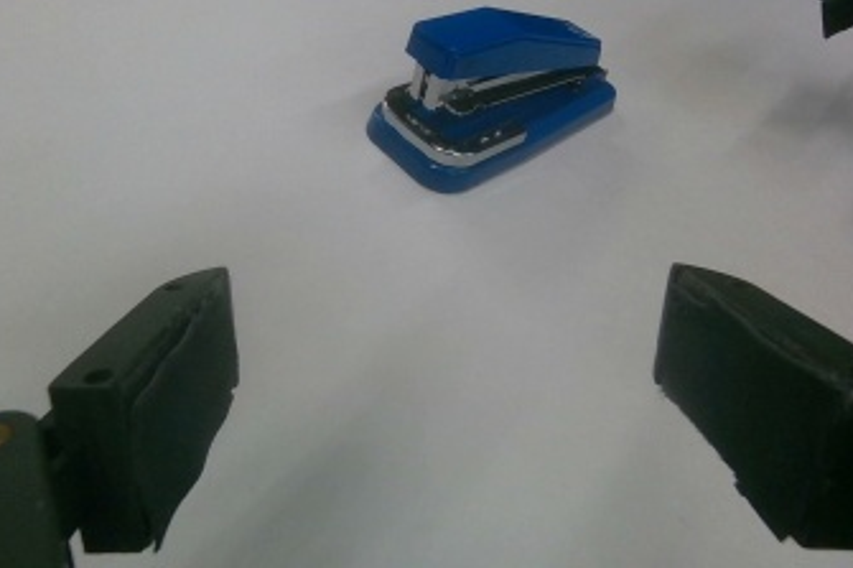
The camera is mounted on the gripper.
How wide does the blue stapler measure?
Answer: Around 6.8 cm.
Estimate the distance between the camera and the blue stapler.
Answer: Around 24.1 cm.
